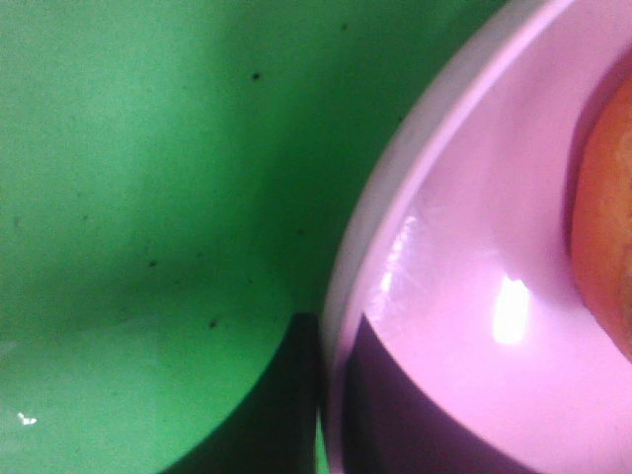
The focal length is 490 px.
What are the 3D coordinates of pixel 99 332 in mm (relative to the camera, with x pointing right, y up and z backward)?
(-51, -27, -118)

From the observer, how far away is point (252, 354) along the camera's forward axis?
0.132 m

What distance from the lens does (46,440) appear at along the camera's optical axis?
12.3 cm

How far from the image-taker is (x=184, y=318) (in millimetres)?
123

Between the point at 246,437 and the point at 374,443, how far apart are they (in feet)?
0.061

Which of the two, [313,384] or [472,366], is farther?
[472,366]

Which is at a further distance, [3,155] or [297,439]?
[3,155]

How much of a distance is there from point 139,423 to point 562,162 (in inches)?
4.96

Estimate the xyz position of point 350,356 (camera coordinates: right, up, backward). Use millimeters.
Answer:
(7, -27, -96)

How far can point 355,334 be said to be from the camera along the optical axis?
100 millimetres

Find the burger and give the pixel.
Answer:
(604, 227)

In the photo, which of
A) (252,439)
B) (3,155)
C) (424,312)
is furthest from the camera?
(424,312)

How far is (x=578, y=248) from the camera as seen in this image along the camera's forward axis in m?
0.126

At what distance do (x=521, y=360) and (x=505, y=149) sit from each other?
6.0 cm

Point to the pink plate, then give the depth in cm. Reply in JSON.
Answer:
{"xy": [454, 248], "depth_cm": 12.1}

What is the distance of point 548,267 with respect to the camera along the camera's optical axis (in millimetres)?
131

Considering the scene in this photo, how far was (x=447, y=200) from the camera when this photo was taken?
0.116m

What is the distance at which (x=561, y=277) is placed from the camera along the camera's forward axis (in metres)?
0.133

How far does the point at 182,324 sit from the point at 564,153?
0.103m
